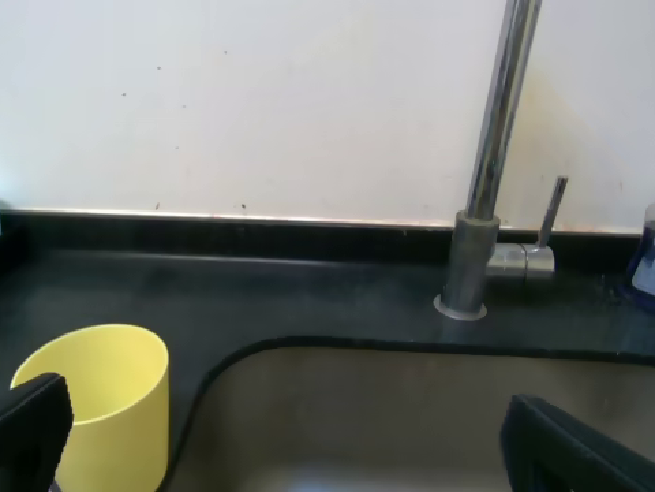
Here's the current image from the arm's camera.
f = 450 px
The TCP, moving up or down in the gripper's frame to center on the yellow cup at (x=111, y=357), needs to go 10.6 centimeters down.
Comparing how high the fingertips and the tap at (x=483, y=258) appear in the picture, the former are lower.
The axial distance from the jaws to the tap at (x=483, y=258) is 28.3 centimeters.
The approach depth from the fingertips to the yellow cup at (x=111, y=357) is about 13.3 centimeters.
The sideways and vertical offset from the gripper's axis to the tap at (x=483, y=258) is 17.2 centimeters right and 12.0 centimeters down.
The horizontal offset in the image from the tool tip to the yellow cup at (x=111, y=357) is 10.7 centimeters left.
